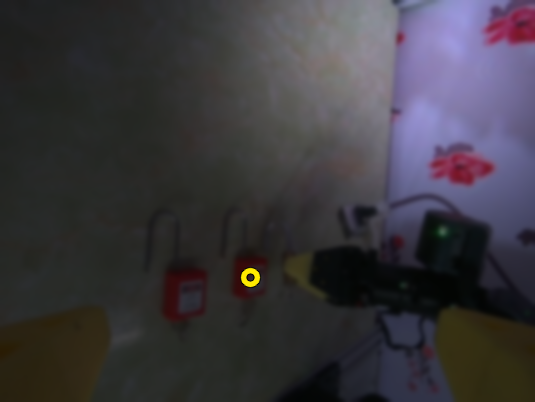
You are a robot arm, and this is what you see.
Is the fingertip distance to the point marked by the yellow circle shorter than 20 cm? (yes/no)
no

